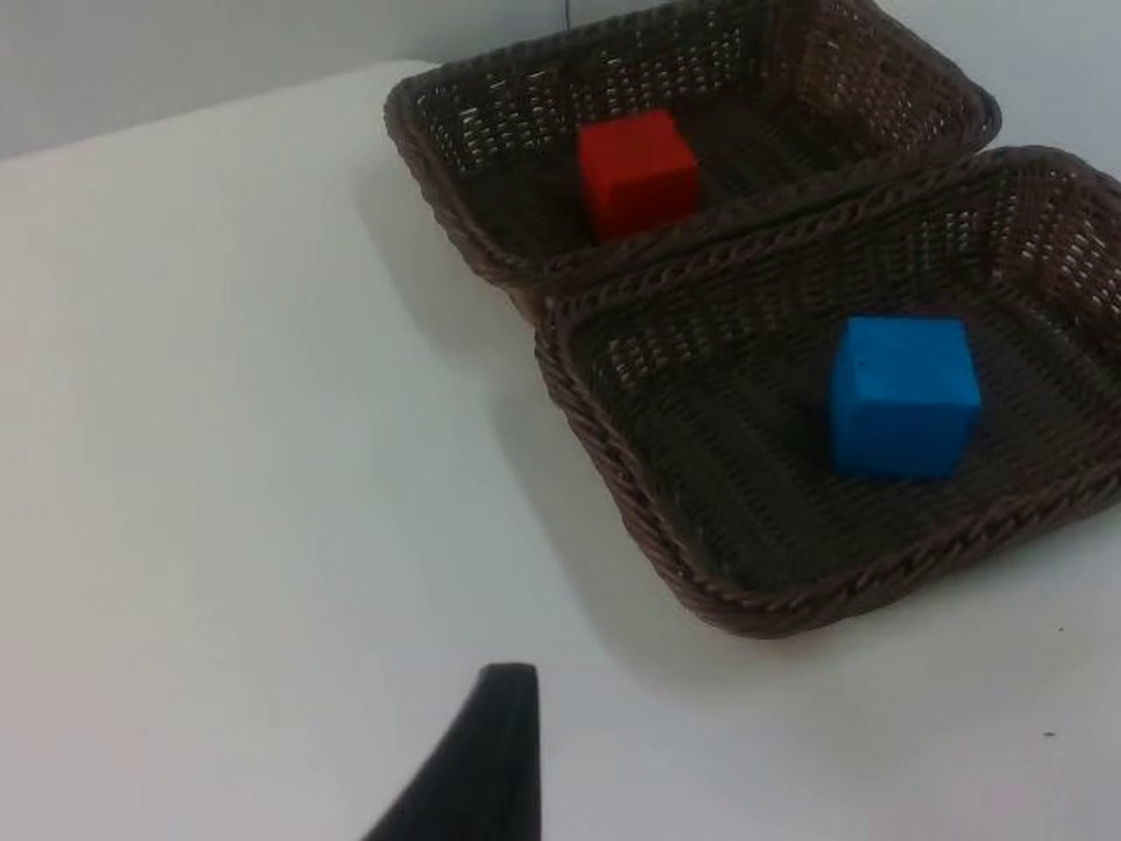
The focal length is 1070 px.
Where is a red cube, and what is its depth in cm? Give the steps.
Location: (636, 162)
Edge pixels: (583, 185), (694, 161)
Size in the image = sqrt((694 - 583)**2 + (185 - 161)**2) = 114 px
Physical size ~ 5.8 cm
Depth = focal length * physical size / size in the image = 1070 * 5.8 / 114 = 54.4 cm
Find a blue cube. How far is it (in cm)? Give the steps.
Location: (904, 402)
Edge pixels: (905, 319), (905, 477)
Size in the image = 477 - 319 = 158 px
Physical size ~ 6.9 cm
Depth = focal length * physical size / size in the image = 1070 * 6.9 / 158 = 46.7 cm
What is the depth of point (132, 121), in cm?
70.3
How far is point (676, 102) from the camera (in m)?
0.655
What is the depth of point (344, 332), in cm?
57.2
